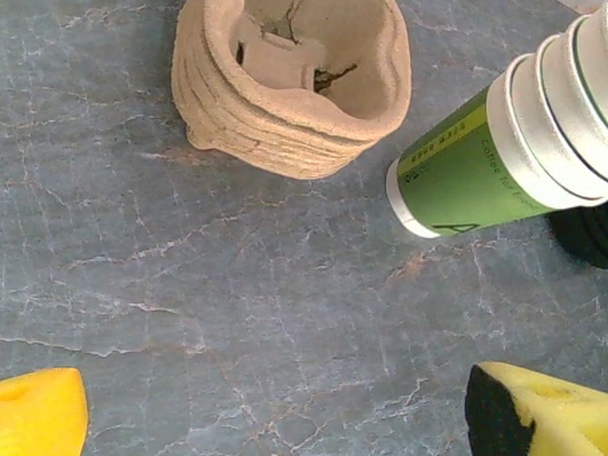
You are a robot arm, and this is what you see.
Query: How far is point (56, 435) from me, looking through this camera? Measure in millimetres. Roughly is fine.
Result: 84
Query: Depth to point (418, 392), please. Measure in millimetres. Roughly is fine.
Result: 324
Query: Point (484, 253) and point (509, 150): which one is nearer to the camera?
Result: point (509, 150)
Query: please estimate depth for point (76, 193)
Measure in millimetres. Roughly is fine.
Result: 246
